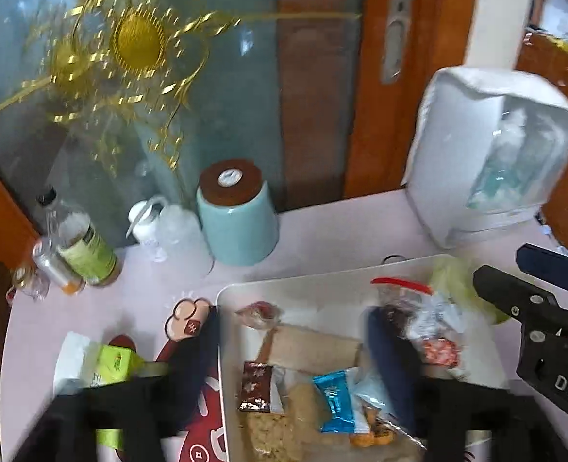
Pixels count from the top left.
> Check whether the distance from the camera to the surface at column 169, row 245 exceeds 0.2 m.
Yes.
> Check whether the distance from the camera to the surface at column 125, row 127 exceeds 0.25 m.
Yes.
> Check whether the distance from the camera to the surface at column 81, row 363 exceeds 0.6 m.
No.
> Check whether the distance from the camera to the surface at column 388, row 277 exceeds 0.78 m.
No.
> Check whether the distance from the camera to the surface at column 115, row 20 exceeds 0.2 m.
Yes.
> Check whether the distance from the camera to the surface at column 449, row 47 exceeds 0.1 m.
Yes.
